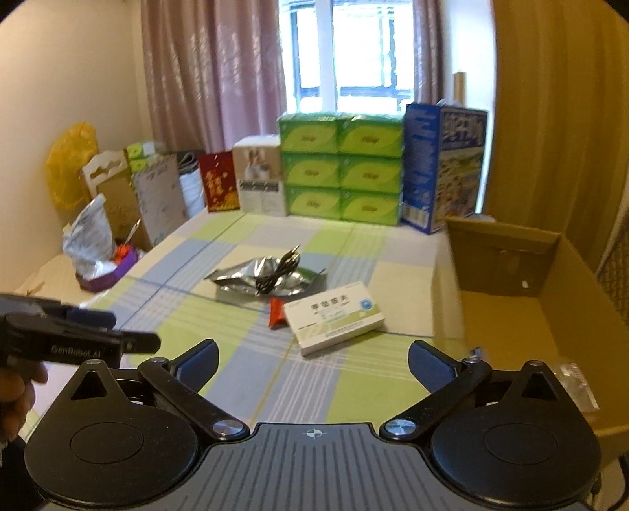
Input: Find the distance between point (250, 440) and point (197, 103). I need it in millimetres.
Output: 1908 millimetres.
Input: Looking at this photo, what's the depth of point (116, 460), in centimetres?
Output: 3.8 centimetres.
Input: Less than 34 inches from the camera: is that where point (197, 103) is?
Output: No.
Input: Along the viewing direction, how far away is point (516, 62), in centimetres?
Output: 43.7 centimetres.
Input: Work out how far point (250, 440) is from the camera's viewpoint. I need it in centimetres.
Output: 5.3 centimetres.
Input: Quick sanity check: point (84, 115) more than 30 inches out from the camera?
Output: Yes.
